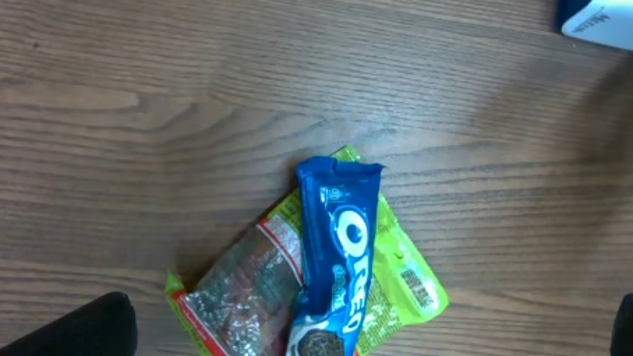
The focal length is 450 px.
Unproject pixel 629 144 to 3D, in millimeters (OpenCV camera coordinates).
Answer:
(271, -29, 362)

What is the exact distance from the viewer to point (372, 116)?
0.345 meters

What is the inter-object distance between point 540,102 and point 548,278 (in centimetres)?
14.6

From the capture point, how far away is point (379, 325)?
332 millimetres

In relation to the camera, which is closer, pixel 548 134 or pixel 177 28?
pixel 177 28

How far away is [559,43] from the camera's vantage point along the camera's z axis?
1.163ft

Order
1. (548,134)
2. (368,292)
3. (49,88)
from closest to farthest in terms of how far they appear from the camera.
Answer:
(368,292) → (49,88) → (548,134)

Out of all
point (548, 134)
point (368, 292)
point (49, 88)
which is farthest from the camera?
point (548, 134)

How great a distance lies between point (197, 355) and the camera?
0.340m

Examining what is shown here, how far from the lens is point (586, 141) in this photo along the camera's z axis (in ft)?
1.176

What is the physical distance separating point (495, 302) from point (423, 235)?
0.083m

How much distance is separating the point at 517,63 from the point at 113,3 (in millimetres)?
309

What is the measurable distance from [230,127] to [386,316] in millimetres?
178

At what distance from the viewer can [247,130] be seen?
33.8cm

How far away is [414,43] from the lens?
1.134 ft

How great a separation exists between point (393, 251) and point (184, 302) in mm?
145

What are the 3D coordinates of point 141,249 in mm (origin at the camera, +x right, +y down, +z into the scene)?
(-122, 50, 335)

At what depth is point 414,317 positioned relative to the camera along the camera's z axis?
0.336 m

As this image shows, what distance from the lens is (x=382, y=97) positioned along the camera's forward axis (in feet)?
1.132

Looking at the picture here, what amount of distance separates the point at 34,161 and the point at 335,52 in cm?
22.2

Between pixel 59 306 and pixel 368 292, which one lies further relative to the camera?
pixel 59 306

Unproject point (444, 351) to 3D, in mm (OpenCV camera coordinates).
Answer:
(102, 137, 355)
